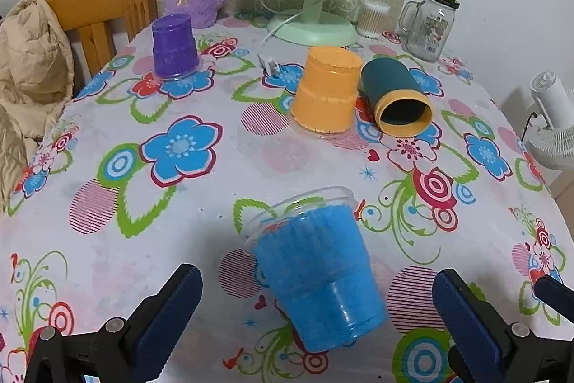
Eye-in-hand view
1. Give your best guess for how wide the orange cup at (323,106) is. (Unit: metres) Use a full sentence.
A gripper closing on the orange cup at (323,106) needs an opening of about 0.059 metres.
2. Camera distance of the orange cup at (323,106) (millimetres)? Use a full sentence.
The orange cup at (323,106) is at a depth of 257 millimetres.
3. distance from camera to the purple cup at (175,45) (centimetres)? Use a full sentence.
The camera is separated from the purple cup at (175,45) by 28.8 centimetres.
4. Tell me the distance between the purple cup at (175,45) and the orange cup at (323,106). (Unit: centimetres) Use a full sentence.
From the purple cup at (175,45) to the orange cup at (323,106) it is 21.4 centimetres.
